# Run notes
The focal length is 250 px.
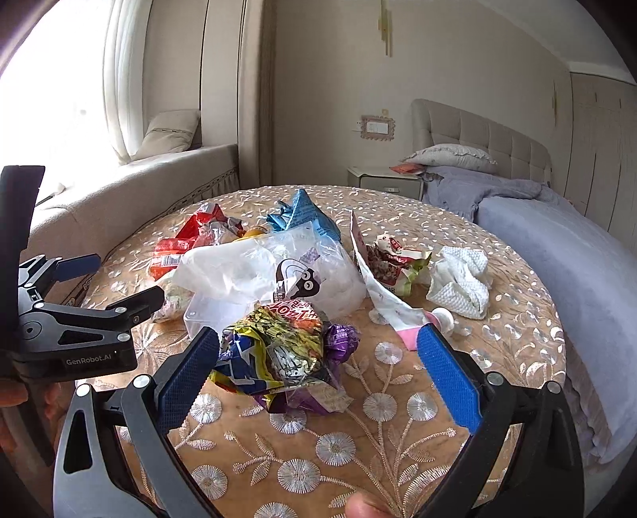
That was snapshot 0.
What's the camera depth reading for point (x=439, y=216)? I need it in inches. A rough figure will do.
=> It's 20 inches away.
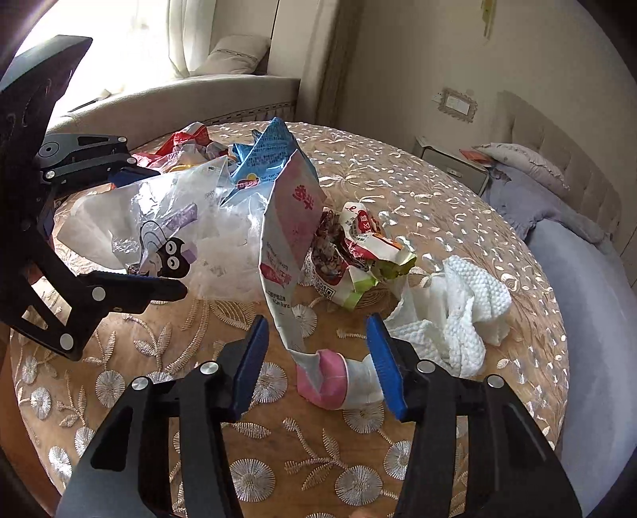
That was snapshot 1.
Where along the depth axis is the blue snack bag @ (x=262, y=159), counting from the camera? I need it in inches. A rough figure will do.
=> Around 8 inches.
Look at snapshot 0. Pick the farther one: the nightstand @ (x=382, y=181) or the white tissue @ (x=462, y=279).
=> The nightstand lies farther out.
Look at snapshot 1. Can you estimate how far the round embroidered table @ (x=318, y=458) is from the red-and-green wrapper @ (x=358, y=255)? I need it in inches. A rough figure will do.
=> Roughly 4 inches.
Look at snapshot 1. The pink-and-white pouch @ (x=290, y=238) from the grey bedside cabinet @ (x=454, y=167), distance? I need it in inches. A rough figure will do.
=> Just about 58 inches.
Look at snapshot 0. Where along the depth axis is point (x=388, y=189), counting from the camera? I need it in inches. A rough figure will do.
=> Depth: 61 inches.
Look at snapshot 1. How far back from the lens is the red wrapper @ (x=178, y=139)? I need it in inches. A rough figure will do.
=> Approximately 9 inches.
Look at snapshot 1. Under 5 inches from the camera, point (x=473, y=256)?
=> no
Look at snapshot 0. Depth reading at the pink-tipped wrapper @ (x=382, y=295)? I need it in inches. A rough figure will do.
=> I'd estimate 8 inches.
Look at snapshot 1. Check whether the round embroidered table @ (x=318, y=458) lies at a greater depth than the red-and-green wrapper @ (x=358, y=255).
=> no
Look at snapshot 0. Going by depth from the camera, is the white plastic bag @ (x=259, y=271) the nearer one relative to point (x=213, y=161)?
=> yes
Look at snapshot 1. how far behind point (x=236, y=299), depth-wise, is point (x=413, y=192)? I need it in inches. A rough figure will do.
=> About 8 inches further away.
